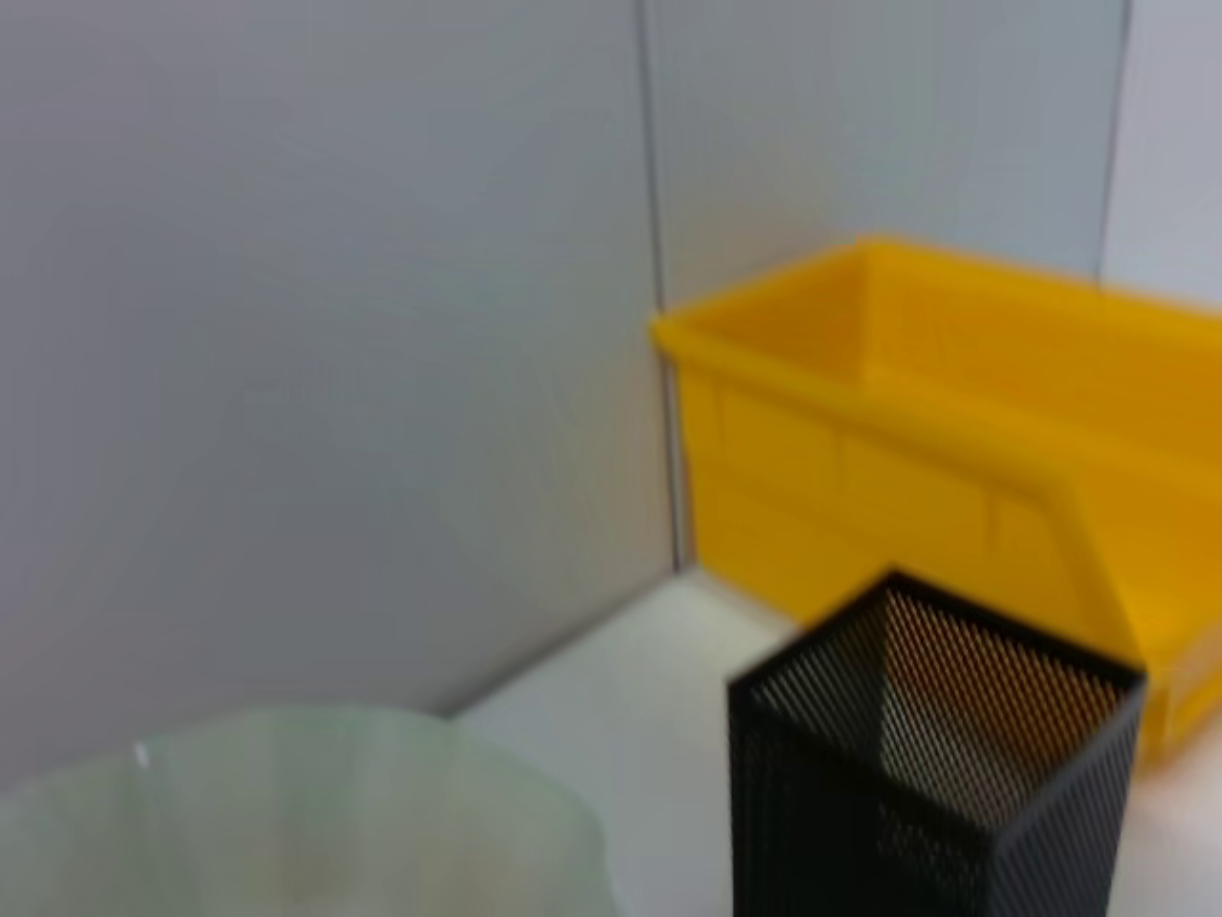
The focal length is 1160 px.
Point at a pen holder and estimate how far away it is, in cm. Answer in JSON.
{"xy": [936, 767], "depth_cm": 33.4}
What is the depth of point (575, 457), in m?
0.457
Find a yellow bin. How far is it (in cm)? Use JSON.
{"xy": [917, 423], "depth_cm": 38.0}
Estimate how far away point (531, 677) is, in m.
0.465
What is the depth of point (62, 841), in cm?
33.2
